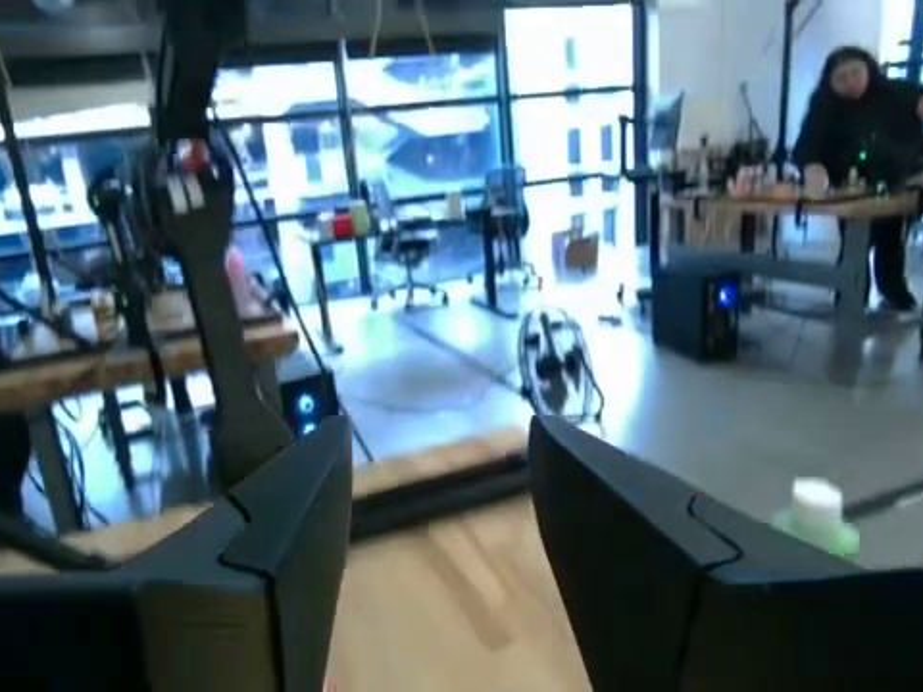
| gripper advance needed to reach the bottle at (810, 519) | 24cm. |
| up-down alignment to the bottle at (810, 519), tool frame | 19cm down. |
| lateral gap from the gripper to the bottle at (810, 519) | 25cm to the right. |
